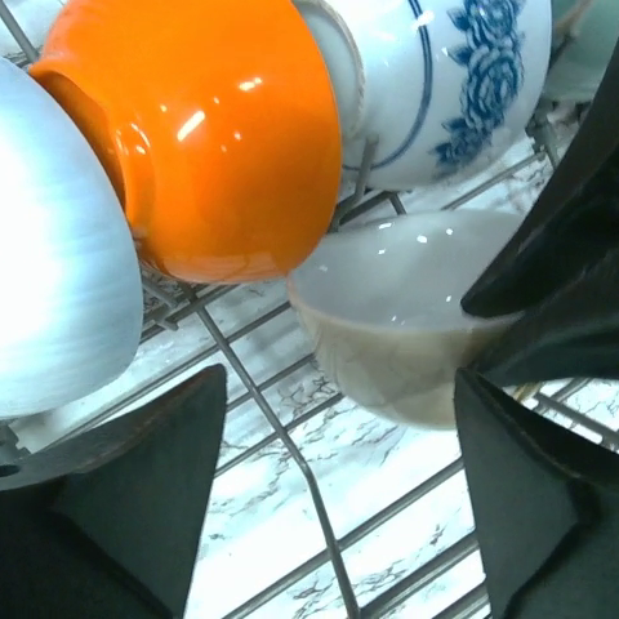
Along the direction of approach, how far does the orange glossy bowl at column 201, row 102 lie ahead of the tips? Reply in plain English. Along the gripper's pointing direction, the orange glossy bowl at column 201, row 102 lies ahead of the fingertips by 5.5 cm.
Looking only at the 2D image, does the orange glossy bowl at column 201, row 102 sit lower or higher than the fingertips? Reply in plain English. In the 2D image, the orange glossy bowl at column 201, row 102 appears higher than the fingertips.
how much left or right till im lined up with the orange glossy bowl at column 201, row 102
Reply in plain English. Centering the tool tip on the orange glossy bowl at column 201, row 102 calls for a sideways translation of 3.8 cm to the left.
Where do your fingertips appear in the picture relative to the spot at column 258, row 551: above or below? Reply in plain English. In the picture, the fingertips are above the spot at column 258, row 551.
